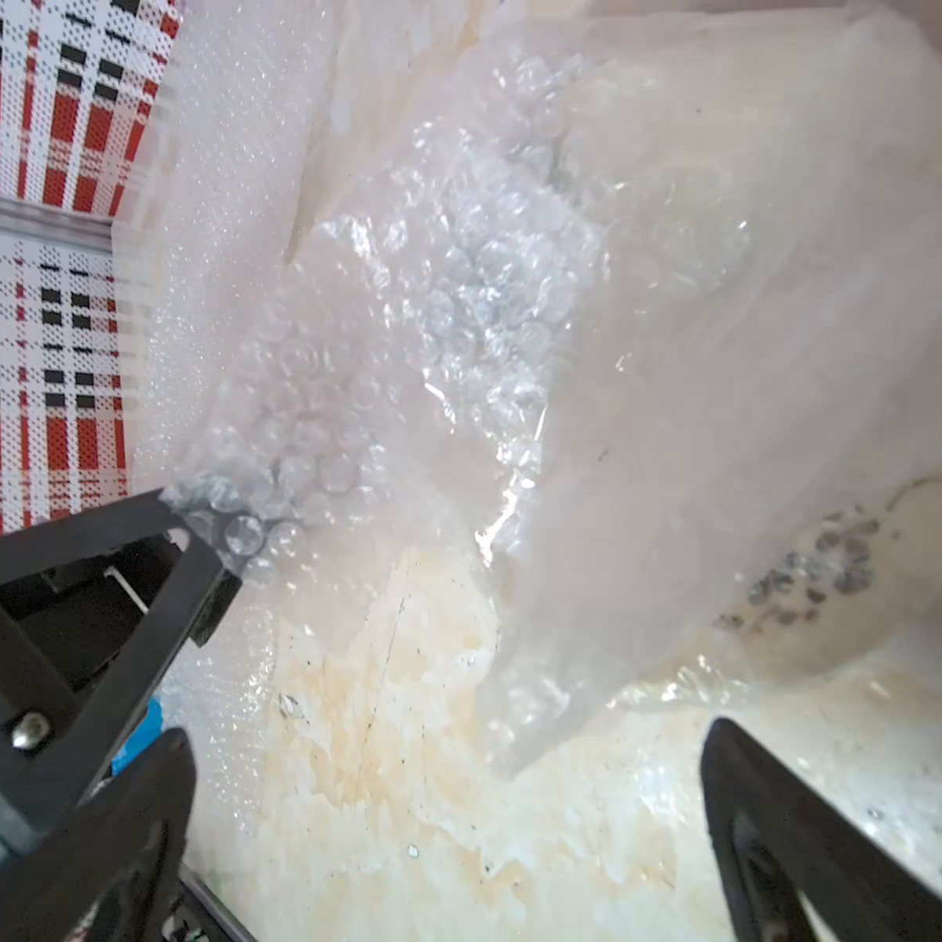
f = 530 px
Input: Must the jaws be moved left so they line up with the pale plate at (x=862, y=602)?
(a) No
(b) Yes
Output: a
Input: the move, not forward, that aims the claw at the wrap at (x=575, y=327)?
(a) right by 3 cm, up by 6 cm
(b) left by 3 cm, down by 6 cm
(c) right by 3 cm, down by 6 cm
(d) left by 3 cm, up by 6 cm
Output: a
Input: In the tool frame, what's the up-or-down component of the offset to the pale plate at (x=862, y=602) from the tool axis? A rough figure will do.
Output: Up by 1 cm
Input: Please estimate how far the wrap at (x=575, y=327) lies ahead of the gripper tips along its pointing axis.
(a) 2 cm
(b) 15 cm
(c) 3 cm
(d) 7 cm
Output: d
